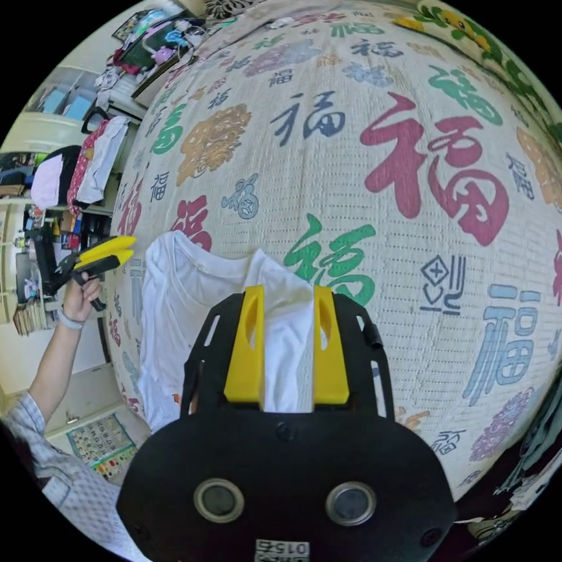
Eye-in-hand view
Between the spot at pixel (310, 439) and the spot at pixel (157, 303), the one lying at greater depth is the spot at pixel (157, 303).
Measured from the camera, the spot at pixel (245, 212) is 23.0 cm away.
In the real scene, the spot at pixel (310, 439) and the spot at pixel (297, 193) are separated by 21.8 cm, point to point.
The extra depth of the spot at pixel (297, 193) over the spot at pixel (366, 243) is 2.9 cm.
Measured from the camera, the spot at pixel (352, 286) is 17.8 cm away.
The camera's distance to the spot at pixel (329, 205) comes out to 18.5 cm.
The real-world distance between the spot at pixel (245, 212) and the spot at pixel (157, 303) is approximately 26.7 cm.
